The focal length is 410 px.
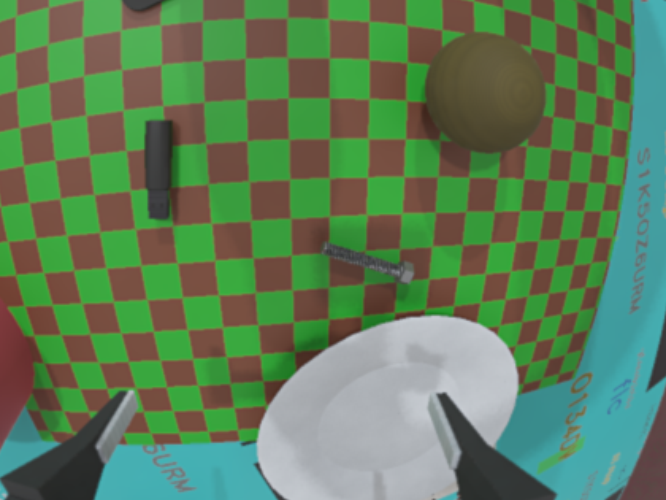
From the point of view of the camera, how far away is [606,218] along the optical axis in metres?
0.21

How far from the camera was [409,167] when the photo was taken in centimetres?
17.2

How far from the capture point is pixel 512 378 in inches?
8.27

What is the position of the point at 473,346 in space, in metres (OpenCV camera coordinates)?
(0.073, 0.050, 0.197)

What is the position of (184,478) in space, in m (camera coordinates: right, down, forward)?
(-0.090, 0.140, 0.210)

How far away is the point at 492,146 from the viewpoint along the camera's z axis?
0.14 metres

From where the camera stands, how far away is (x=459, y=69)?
12.4cm

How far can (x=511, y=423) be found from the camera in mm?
252

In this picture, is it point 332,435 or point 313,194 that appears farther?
point 332,435

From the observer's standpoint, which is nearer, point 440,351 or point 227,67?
point 227,67

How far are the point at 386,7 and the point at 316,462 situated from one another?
23.4 centimetres

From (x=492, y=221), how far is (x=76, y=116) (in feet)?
0.64

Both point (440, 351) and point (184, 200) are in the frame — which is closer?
point (184, 200)

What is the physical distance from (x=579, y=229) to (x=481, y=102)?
0.422ft

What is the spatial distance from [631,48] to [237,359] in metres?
0.28

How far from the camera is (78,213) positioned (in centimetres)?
14.7

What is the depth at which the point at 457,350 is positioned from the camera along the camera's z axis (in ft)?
0.65
